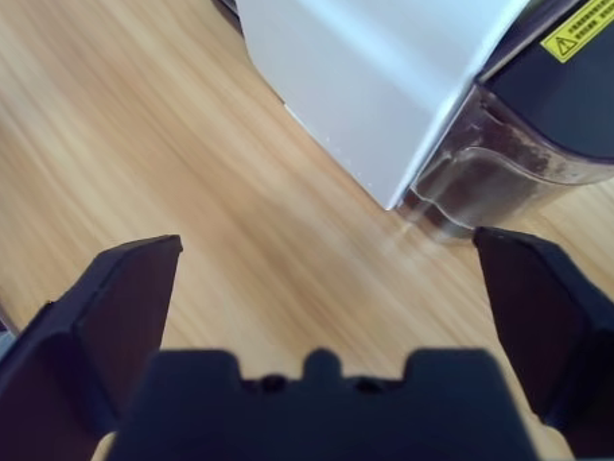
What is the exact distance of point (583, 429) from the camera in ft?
0.256

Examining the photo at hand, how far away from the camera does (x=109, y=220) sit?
1.067 ft

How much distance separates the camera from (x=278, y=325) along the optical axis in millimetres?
302

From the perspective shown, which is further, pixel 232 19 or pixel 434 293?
pixel 232 19

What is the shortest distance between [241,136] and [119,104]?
0.108 meters

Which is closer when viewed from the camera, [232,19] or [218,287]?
[218,287]

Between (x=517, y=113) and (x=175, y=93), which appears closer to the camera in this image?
(x=517, y=113)

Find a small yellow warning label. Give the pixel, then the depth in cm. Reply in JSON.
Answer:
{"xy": [582, 23], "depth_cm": 16.5}

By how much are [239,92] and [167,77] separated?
63mm

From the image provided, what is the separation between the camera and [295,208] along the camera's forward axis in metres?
0.326

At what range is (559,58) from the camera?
0.528 feet

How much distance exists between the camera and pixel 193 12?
0.374m

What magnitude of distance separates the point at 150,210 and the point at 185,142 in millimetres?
64

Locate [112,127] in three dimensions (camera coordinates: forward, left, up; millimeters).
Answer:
(346, 162, 86)

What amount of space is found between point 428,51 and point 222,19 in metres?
0.265

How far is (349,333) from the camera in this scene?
0.299 metres

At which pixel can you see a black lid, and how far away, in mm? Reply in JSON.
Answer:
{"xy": [599, 64], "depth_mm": 160}

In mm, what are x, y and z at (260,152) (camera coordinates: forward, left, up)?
(339, 38, 64)

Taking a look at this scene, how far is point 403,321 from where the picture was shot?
0.987 ft
